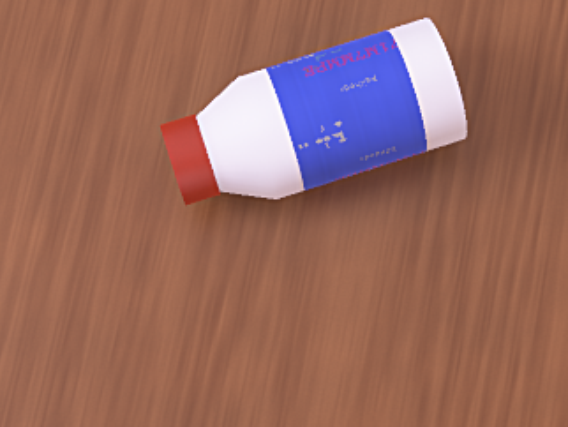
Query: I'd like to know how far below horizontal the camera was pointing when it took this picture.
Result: ~78 deg
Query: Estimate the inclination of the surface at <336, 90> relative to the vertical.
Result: ~86 deg
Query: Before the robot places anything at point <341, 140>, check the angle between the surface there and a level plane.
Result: ~40 deg
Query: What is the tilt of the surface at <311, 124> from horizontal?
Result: ~18 deg
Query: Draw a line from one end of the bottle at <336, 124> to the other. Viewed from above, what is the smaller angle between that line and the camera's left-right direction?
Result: ~18 deg
